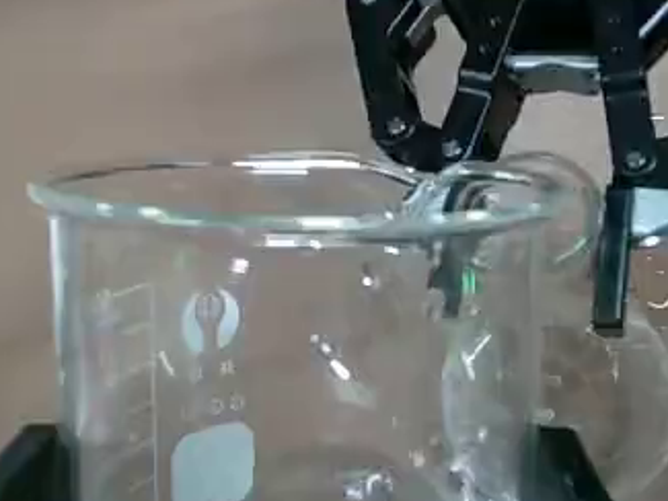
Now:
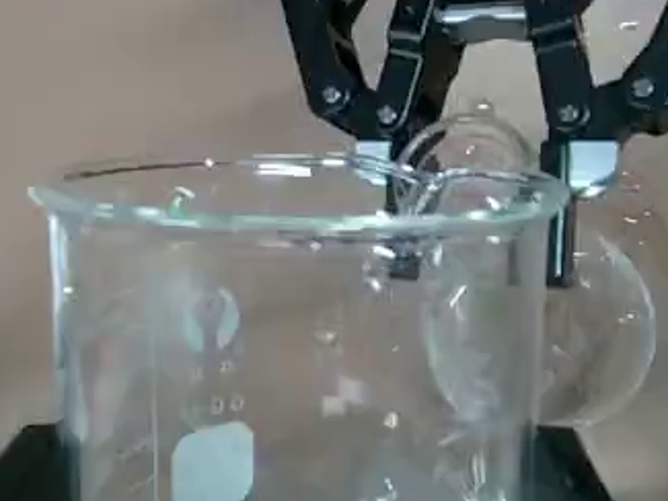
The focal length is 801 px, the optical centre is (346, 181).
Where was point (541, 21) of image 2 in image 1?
[613, 69]
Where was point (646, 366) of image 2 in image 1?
[665, 452]
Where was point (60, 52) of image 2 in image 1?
[93, 90]
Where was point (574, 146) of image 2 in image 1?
[638, 193]
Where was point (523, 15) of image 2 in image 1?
[594, 63]
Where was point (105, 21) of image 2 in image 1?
[141, 66]
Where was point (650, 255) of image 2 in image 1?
out of view
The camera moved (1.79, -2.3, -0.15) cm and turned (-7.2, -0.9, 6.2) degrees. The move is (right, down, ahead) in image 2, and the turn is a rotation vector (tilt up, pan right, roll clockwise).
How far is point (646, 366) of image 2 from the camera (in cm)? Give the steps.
Same point in image 1: (665, 452)
Lens distortion: small
Without the rotation = (665, 452) rotated by (7.2, 0.9, -6.2) degrees = (691, 310)
Parallax in y = 310 − 366 = -56 px
Pixels from centre = 310 − 181 = 129 px
Depth = (focal length × move down − pixels from centre × move ahead) / parallax = (801 × (-2.3) − 129 × (-0.15)) / (-56) = (-1842.3 − (-19.35)) / (-56) = -1822.95 / (-56) = 32.6 cm
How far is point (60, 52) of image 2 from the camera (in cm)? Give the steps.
Same point in image 1: (93, 90)
Lens distortion: small
Without the rotation = (93, 90) rotated by (7.2, 0.9, -6.2) degrees = (88, 15)
Parallax in y = 15 − 52 = -37 px
Pixels from centre = 15 − 181 = -166 px
Depth = (focal length × move down − pixels from centre × move ahead) / parallax = (801 × (-2.3) − (-166) × (-0.15)) / (-37) = (-1842.3 − 24.9) / (-37) = -1867.2 / (-37) = 50.5 cm
